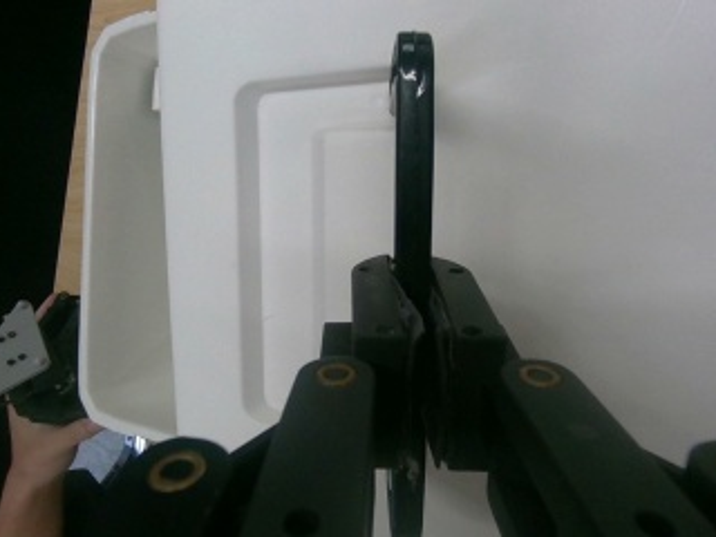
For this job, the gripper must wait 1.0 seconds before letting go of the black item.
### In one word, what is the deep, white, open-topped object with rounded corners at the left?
Box

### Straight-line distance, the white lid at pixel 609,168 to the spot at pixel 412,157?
around 80 mm

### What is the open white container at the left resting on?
The open white container is on a light wooden surface.

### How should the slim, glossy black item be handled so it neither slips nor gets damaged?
Firmly, but without crushing it

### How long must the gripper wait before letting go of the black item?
It must wait 1.0 seconds before letting go.

